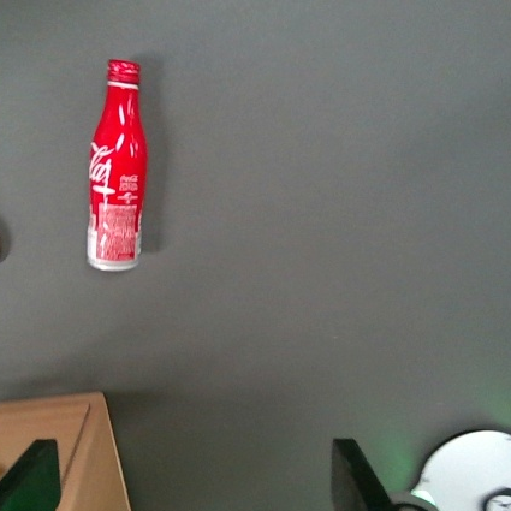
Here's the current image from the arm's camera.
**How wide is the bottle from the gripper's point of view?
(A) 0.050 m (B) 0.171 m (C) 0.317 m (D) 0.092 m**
A

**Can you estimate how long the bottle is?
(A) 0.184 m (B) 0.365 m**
A

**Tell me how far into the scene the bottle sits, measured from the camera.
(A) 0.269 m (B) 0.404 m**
B

